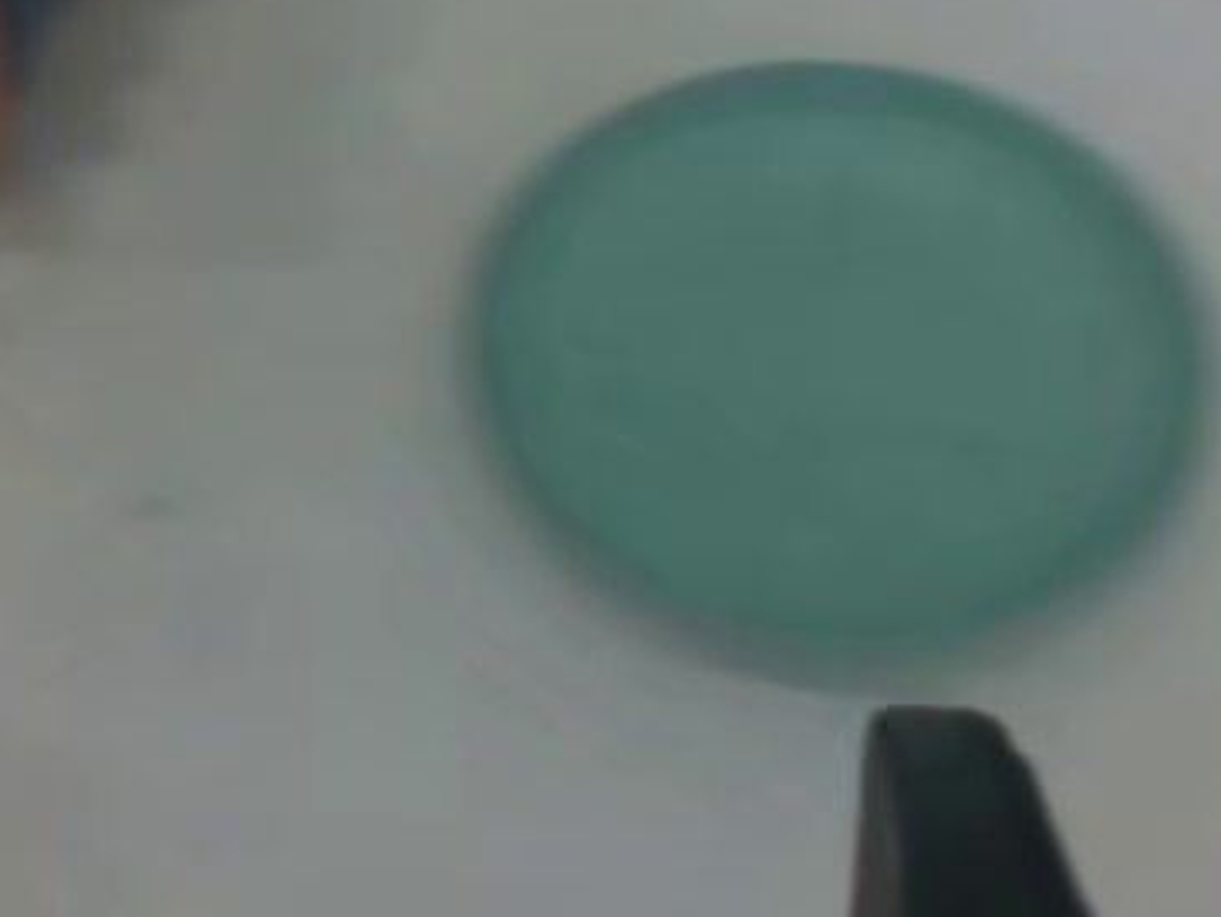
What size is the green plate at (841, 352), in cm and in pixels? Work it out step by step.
Physical size ≈ 19.8 cm
Edges: (480, 359), (1205, 359)
Size in the image = 1205 - 480 = 725 px
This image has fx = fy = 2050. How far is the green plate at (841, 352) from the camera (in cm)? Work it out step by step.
Distance from the camera = focal length × physical size / size in the image = 2050 × 19.8 / 725 = 56.0 cm
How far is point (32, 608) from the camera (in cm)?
56.1
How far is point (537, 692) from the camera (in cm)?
52.8
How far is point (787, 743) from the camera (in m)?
0.513
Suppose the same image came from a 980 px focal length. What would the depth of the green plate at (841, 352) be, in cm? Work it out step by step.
Distance from the camera = focal length × physical size / size in the image = 980 × 19.8 / 725 = 26.8 cm
